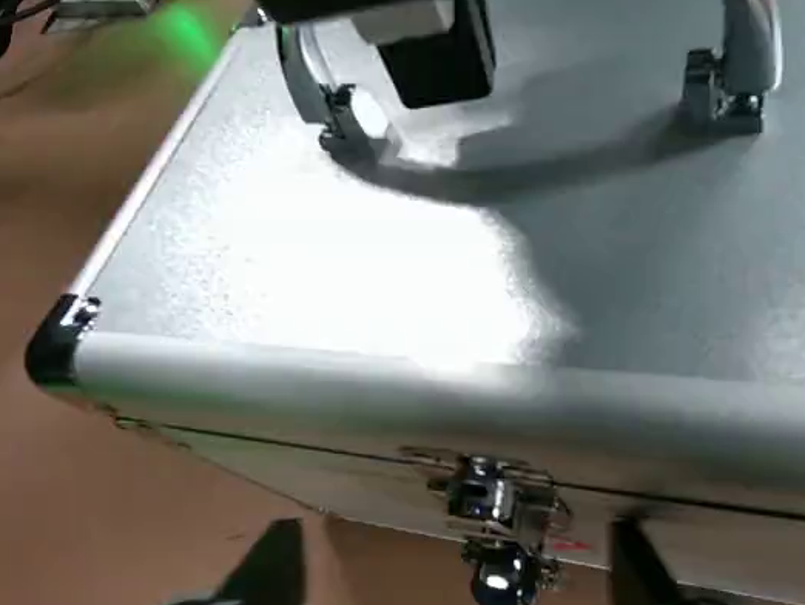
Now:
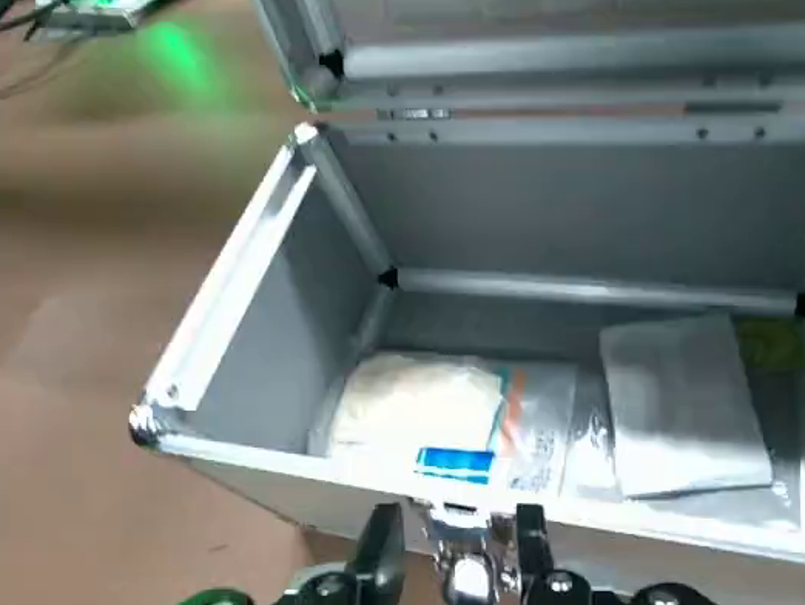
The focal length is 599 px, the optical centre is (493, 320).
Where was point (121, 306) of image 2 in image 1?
hidden
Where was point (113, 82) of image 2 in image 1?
[127, 67]
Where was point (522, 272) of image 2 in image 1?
hidden
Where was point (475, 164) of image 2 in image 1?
hidden
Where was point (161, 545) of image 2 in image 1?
[178, 536]
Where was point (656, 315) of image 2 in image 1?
hidden
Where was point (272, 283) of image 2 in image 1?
hidden
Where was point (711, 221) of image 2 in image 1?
hidden
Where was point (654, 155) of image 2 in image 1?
hidden
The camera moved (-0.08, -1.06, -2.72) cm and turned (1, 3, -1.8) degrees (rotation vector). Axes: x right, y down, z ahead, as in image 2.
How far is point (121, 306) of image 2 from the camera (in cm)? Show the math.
Match in image 1: hidden, so can't triangulate
Depth by eye ≈ 41.5 cm
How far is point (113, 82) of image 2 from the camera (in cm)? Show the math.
Match in image 1: (127, 67)
Lens distortion: small
Without the rotation = (127, 67) rotated by (-1, -3, 1.8) degrees = (94, 59)
Shift in y = 59 − 82 = -23 px
Pixels from centre = 59 − 320 = -261 px
Depth = (focal length × move down − pixels from centre × move ahead) ÷ shift = (599 × (-1.06) − (-261) × (-2.72)) ÷ (-23) = (-634.94 − 709.92) ÷ (-23) = -1344.86 ÷ (-23) = 58.5 cm
